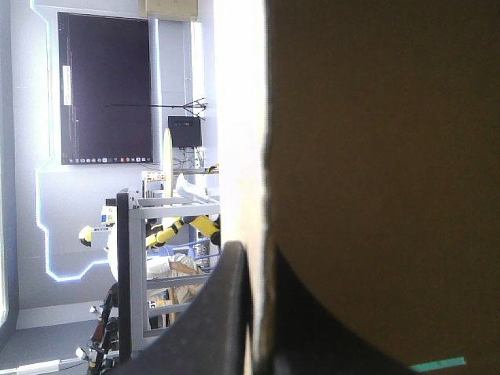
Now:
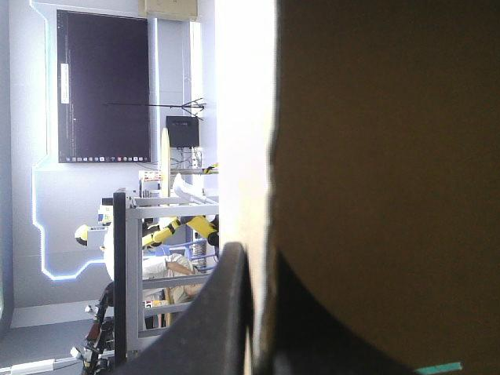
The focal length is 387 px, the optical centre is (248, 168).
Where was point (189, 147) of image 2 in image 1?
[191, 147]
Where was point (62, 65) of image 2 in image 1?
[64, 67]
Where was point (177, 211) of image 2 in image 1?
[180, 211]
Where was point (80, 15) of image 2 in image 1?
[81, 16]
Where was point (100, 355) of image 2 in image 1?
[105, 356]
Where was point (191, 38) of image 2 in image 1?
[192, 38]
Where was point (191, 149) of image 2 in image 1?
[193, 149]
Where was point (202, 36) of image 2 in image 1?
[203, 36]
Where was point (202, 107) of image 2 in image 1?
[204, 107]
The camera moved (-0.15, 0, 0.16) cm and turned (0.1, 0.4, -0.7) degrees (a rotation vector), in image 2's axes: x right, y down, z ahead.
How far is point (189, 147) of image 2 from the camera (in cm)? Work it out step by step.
Match in image 1: (191, 147)
Lens distortion: small
With the camera's turn undone = (191, 147) rotated by (-0.1, -0.4, 0.7) degrees = (188, 147)
Shift in x = 188 - 189 = -1 px, too small to triangulate
Estimated depth ~ 555.1 cm
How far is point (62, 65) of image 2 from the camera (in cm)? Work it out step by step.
Match in image 1: (64, 67)
Lens distortion: small
With the camera's turn undone = (64, 67) rotated by (-0.1, -0.4, 0.7) degrees = (62, 65)
Shift in x = 62 - 62 = 0 px, too small to triangulate
Estimated depth ~ 500.7 cm
